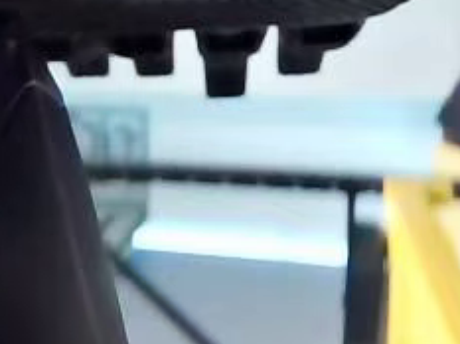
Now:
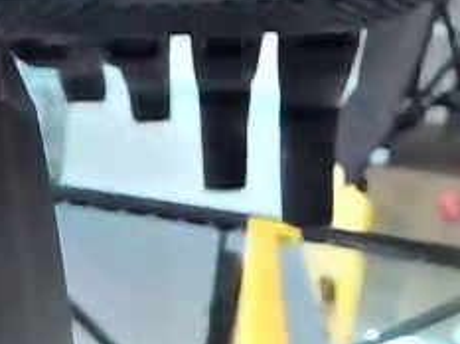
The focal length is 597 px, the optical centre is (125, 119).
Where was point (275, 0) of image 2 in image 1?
on the gripper
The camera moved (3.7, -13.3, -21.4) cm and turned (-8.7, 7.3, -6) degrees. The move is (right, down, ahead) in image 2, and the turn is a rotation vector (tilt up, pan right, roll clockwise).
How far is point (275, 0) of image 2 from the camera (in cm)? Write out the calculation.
Match in image 1: it moves with the camera, so can't triangulate
Depth ≈ 7.7 cm
